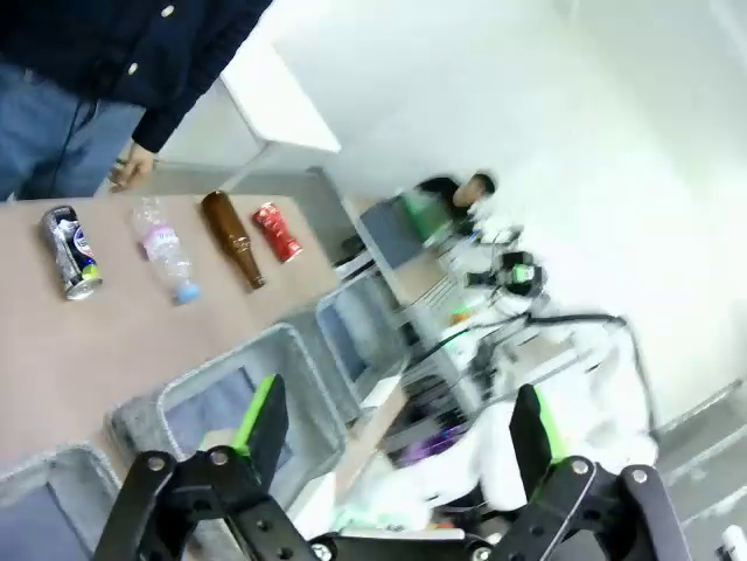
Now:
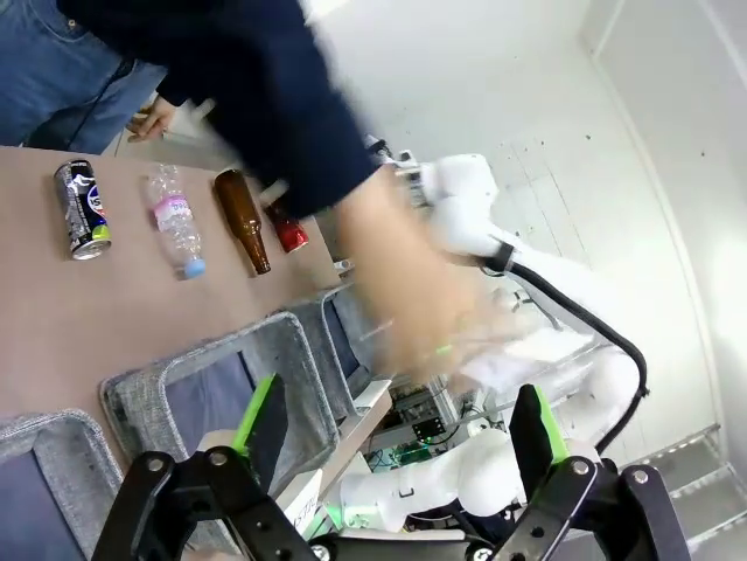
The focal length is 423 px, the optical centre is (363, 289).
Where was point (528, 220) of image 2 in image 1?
[525, 198]
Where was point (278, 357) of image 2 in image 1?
[279, 367]
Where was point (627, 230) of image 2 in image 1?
[625, 195]
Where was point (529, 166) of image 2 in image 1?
[519, 144]
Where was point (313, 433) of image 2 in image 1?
[322, 437]
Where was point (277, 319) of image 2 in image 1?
[272, 331]
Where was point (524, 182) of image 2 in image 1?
[517, 161]
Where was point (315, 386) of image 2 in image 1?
[319, 391]
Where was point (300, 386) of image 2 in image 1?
[305, 393]
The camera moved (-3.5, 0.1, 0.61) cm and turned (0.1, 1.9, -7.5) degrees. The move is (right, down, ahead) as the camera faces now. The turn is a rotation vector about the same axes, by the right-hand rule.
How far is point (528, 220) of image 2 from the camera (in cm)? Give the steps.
Match in image 1: (525, 198)
Lens distortion: too large to triangulate
Depth by eye: about 238.2 cm
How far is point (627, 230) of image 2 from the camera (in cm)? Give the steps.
Match in image 1: (625, 195)
Lens distortion: too large to triangulate
Depth by eye: about 209.3 cm
